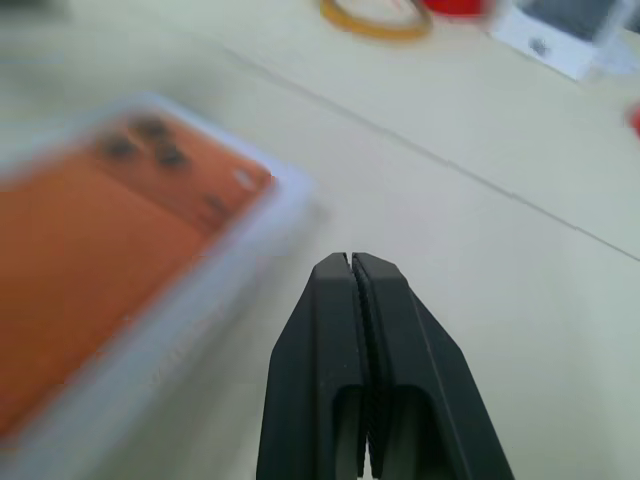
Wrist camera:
**Can you tell me whether the point at x=378, y=359 or the point at x=383, y=262 is closer to the camera?**
point at x=378, y=359

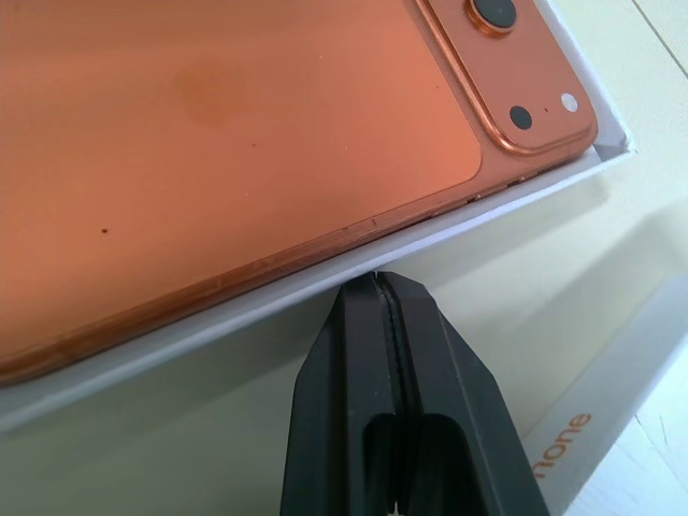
**Can you tell me whether the point at x=391, y=120 or the point at x=70, y=345 is closer to the camera?**
point at x=70, y=345

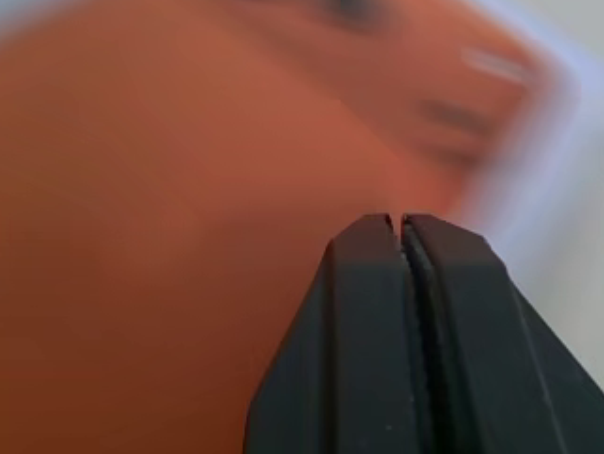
**Can you tell me whether the point at x=452, y=381 or the point at x=416, y=234 is closer to the camera?**
point at x=452, y=381

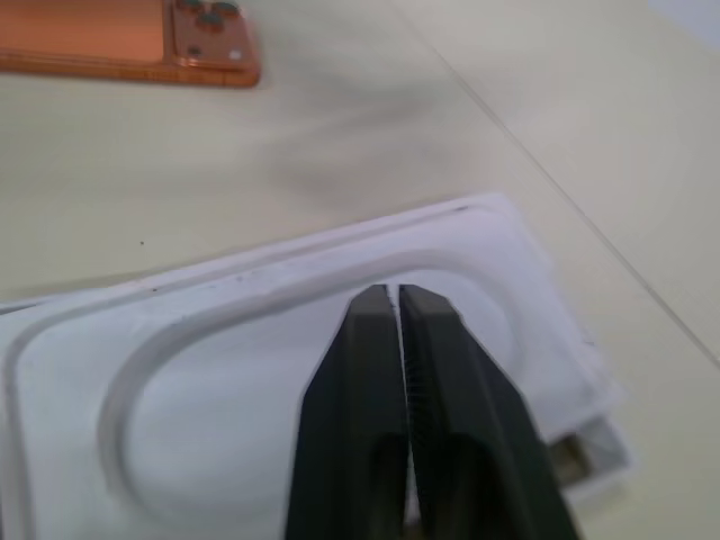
**Can you tell me whether the point at x=491, y=125 or the point at x=127, y=461 is closer to the camera?**
point at x=127, y=461

